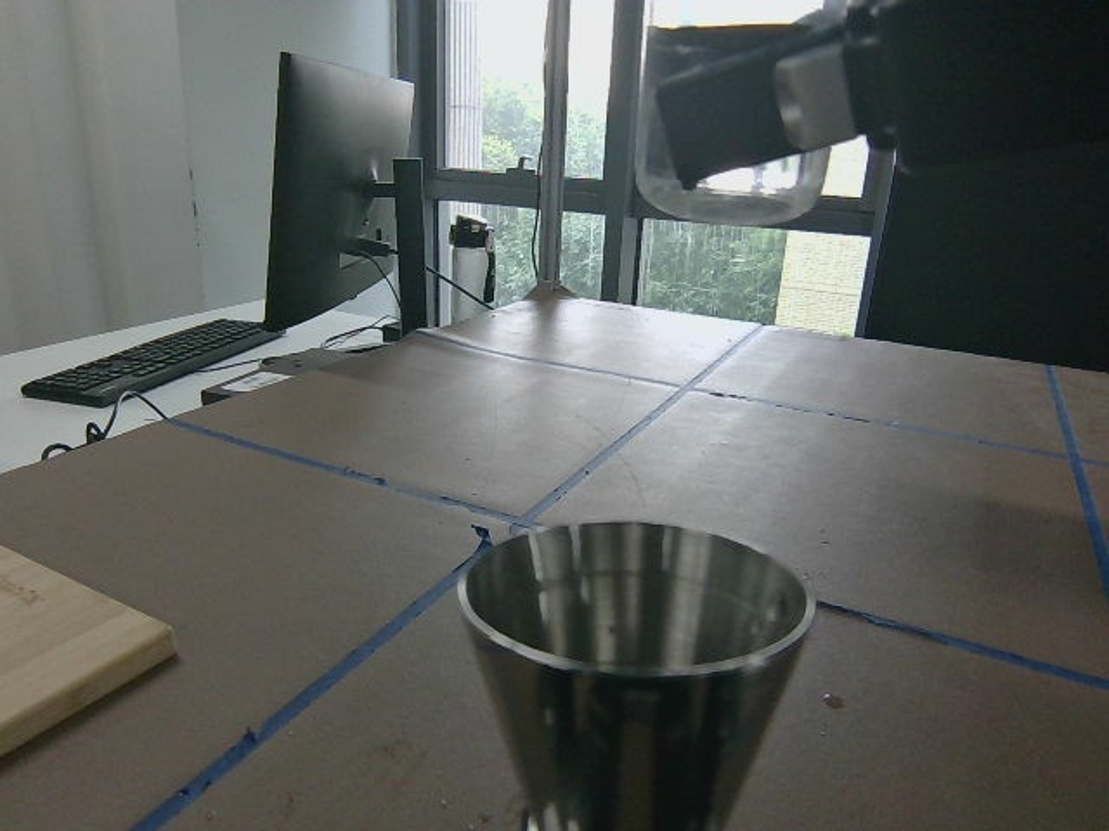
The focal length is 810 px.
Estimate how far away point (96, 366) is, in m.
1.212
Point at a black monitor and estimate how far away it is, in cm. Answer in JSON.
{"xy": [343, 120], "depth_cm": 104.0}
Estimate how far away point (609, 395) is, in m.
0.921
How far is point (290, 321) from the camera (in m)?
1.011
